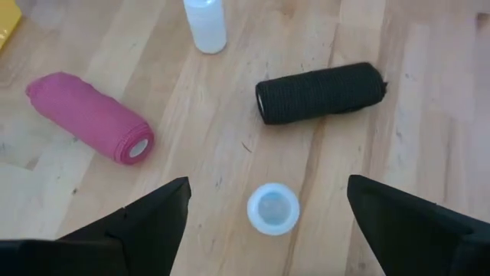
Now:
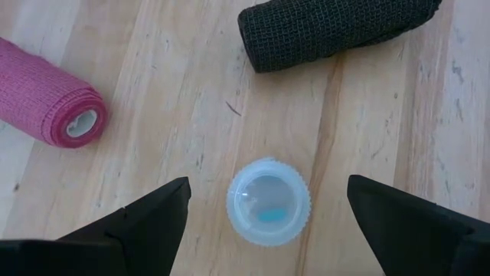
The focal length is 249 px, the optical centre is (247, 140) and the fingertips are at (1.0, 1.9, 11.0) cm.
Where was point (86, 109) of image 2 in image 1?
[144, 138]
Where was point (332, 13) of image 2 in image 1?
[318, 91]
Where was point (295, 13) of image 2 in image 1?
[295, 89]
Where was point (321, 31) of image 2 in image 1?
[311, 101]
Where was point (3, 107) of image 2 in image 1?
[85, 131]
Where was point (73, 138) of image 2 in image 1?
[131, 158]
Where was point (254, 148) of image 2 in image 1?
[259, 176]
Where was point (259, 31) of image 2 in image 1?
[271, 97]
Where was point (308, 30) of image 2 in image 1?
[303, 99]
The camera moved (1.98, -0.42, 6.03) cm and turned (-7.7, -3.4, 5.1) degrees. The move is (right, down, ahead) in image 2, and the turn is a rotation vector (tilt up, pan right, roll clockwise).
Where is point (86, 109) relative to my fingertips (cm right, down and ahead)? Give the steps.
Match in image 1: (144, 138)
Lens distortion: small
With the camera's turn undone = (144, 138) rotated by (7.7, 3.4, -5.1) degrees = (159, 113)
Shift in x = 159 - 86 = 73 px
Pixels from centre = 159 - 247 = -88 px
Depth = (focal length * move right - pixels from centre * move ahead) / shift = (249 * 1.98 - (-88) * 6.03) / 73 = (493.02 - (-530.64)) / 73 = 1023.66 / 73 = 14.0 cm
Right of the camera = (x - centre x) * depth / focal length = (86 - 247) * 14.0 / 249 = -9.1 cm
Down from the camera = (y - centre y) * depth / focal length = (109 - 140) * 14.0 / 249 = -1.7 cm
From the fingertips = (right, down, depth) - fingertips = (-9.1, -1.7, 14.0) - (1.0, 1.9, 11.0) = (-10.1, -3.6, 3.0) cm
Between the fingers? no
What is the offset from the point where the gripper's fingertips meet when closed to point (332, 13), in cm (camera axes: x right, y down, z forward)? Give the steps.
Match in image 1: (318, 91)
Lens distortion: small
With the camera's turn undone = (318, 91) rotated by (7.7, 3.4, -5.1) degrees = (331, 47)
Shift in y = 47 - 13 = 34 px
Pixels from centre = 47 - 140 = -93 px
Depth = (focal length * move down - pixels from centre * move ahead) / shift = (249 * (-0.42) - (-93) * 6.03) / 34 = (-104.58 - (-560.79)) / 34 = 456.21 / 34 = 13.4 cm
Right of the camera = (x - centre x) * depth / focal length = (332 - 247) * 13.4 / 249 = 4.6 cm
Down from the camera = (y - centre y) * depth / focal length = (13 - 140) * 13.4 / 249 = -6.8 cm
From the fingertips = (right, down, depth) - fingertips = (4.6, -6.8, 13.4) - (1.0, 1.9, 11.0) = (3.6, -8.7, 2.4) cm
Between the fingers? no
